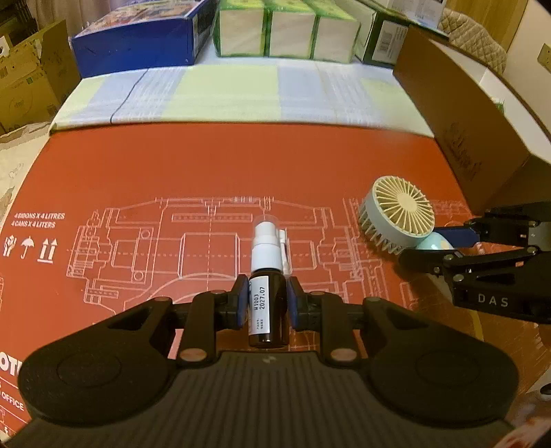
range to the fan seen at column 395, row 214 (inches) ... 7.1
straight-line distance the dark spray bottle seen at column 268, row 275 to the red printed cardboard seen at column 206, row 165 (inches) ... 5.8
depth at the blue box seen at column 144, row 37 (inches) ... 11.7
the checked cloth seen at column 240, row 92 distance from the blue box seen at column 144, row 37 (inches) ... 7.8
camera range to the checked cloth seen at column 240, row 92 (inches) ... 12.6
